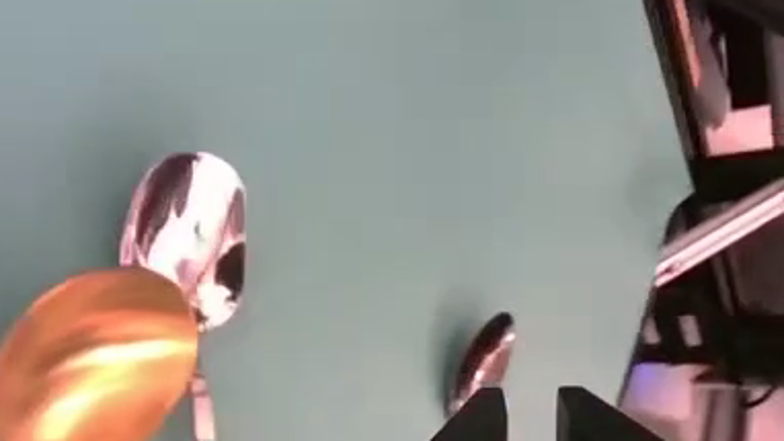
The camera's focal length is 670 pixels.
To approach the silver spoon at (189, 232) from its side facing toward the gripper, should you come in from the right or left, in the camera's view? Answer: Right.
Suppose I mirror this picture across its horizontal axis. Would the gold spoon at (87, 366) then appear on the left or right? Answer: Left.
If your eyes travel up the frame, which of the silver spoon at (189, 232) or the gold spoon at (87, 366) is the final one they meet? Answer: The silver spoon.
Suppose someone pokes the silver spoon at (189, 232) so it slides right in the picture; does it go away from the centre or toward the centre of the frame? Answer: Toward the centre.
